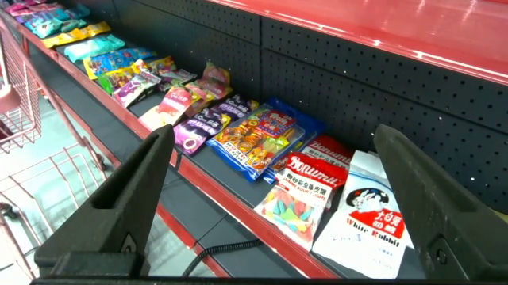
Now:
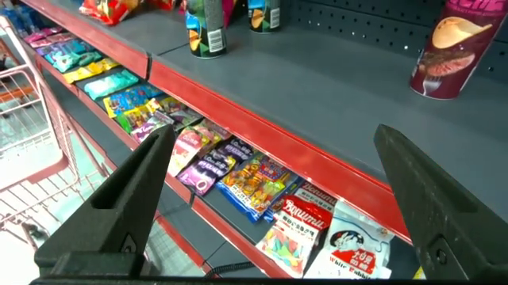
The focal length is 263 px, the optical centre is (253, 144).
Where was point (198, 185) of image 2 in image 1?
[186, 144]
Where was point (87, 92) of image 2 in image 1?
[67, 55]
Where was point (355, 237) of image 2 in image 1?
[377, 196]
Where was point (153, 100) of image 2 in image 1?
[140, 61]
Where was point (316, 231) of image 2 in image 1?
[328, 189]
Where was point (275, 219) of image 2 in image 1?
[277, 180]
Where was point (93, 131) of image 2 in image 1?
[79, 108]
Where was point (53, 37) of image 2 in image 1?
[36, 7]
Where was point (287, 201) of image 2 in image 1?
[292, 158]
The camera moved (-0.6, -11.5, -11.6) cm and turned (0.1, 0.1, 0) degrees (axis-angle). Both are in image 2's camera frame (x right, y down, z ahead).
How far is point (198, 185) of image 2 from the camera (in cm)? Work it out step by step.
Same point in image 1: (186, 144)
Lens distortion: small
With the camera's turn undone = (186, 144) rotated by (-0.1, -0.1, 0) degrees = (186, 144)
Shift in y = 144 - 185 = -41 px
Pixels from centre = 144 - 144 = 0 px
Depth = (focal length · move down - pixels from centre · move ahead) / shift = (263 · (-11.5) - 0 · (-11.6)) / (-41) = (-3024.5 - 0) / (-41) = -3024.5 / (-41) = 73.8 cm
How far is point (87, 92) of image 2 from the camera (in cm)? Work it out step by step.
Same point in image 1: (67, 55)
Lens distortion: small
With the camera's turn undone = (67, 55) rotated by (-0.1, -0.1, 0) degrees = (66, 55)
Shift in y = 55 - 92 = -37 px
Pixels from centre = 55 - 144 = -89 px
Depth = (focal length · move down - pixels from centre · move ahead) / shift = (263 · (-11.5) - (-89) · (-11.6)) / (-37) = (-3024.5 - 1032.4) / (-37) = -4056.9 / (-37) = 109.6 cm
